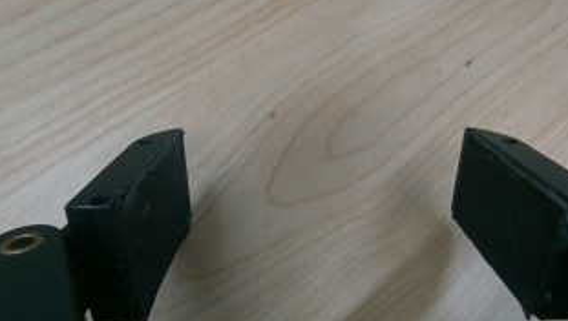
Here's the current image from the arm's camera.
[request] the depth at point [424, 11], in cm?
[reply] It's about 14cm away.
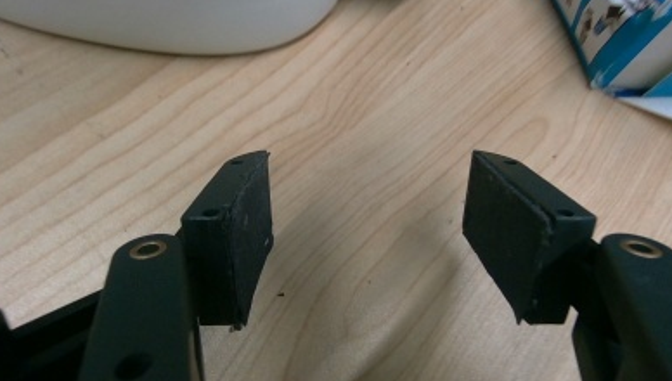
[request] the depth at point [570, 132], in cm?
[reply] It's about 14cm away.
